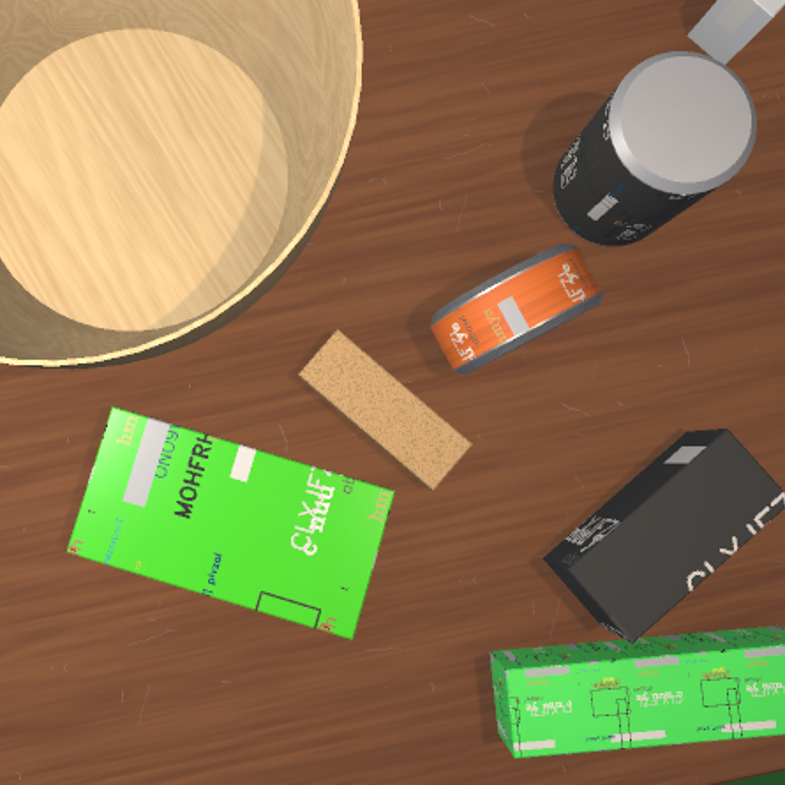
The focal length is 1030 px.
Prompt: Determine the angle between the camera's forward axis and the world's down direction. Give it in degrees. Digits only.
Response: 5

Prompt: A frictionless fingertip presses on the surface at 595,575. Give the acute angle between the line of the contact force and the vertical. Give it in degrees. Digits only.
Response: 0

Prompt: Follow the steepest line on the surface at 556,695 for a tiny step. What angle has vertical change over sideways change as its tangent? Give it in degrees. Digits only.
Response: 0

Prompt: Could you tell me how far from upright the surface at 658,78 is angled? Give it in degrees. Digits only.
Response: 90

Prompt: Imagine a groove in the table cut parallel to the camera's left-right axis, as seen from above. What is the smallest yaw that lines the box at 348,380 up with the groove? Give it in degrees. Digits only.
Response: 40

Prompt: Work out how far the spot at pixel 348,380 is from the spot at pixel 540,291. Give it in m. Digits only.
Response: 0.114

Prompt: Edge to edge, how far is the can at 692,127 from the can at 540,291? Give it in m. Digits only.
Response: 0.020

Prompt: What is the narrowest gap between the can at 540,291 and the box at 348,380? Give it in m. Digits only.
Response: 0.023

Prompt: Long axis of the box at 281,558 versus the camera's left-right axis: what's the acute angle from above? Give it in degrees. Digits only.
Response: 16

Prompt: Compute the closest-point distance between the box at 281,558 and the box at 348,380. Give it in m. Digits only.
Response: 0.014

